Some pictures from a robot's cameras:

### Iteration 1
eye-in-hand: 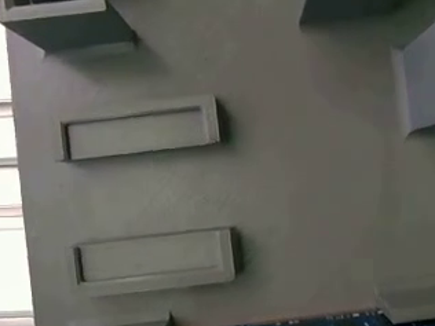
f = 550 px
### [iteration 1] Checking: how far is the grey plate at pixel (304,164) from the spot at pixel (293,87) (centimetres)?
2.8


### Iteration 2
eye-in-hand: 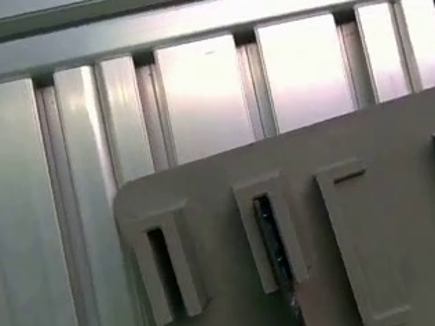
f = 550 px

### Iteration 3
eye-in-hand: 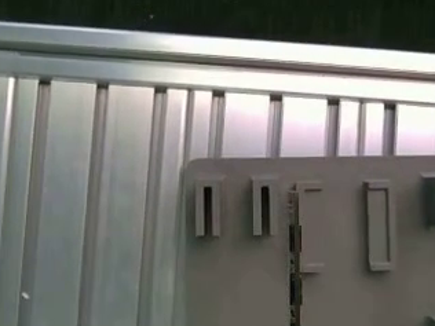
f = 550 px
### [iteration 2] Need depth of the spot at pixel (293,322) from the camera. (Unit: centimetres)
19.5

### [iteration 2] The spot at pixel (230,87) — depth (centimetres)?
20.8


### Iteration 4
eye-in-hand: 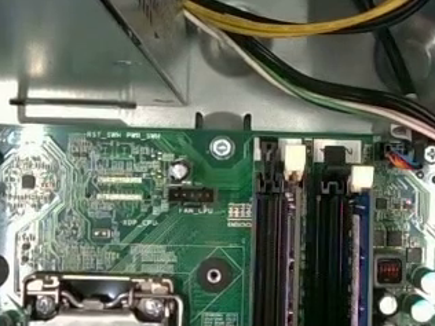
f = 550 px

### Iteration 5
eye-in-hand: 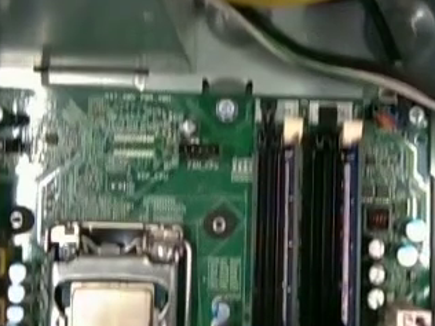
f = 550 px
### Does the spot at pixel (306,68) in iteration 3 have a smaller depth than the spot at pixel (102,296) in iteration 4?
nope


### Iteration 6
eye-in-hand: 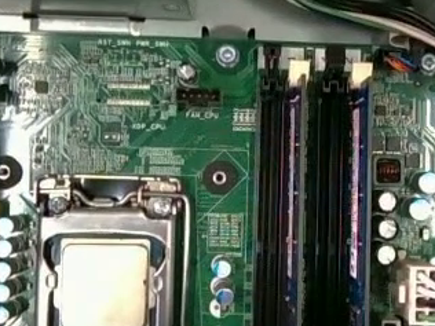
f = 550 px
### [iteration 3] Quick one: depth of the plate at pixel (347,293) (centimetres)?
35.8

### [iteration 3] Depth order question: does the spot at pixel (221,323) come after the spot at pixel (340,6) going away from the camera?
nope

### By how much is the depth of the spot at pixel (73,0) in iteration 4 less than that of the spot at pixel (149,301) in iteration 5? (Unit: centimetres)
12.2

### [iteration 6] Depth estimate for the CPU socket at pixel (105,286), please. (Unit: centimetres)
18.8

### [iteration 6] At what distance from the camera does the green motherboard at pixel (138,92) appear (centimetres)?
19.5

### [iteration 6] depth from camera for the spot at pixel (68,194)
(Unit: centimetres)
19.0

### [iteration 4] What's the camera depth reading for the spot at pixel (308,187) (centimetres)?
17.6

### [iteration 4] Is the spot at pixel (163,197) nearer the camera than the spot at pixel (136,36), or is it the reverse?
spot at pixel (136,36)

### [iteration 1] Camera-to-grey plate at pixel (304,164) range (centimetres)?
19.7

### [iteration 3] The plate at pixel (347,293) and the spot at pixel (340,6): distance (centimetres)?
93.1

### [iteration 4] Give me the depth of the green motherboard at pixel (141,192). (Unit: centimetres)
18.8

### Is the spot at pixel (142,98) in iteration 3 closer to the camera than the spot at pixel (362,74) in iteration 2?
nope

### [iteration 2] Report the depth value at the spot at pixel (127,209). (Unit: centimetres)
20.4

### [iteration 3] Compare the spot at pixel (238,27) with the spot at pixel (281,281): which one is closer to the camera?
spot at pixel (281,281)

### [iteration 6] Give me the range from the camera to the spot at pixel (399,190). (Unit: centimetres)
18.5

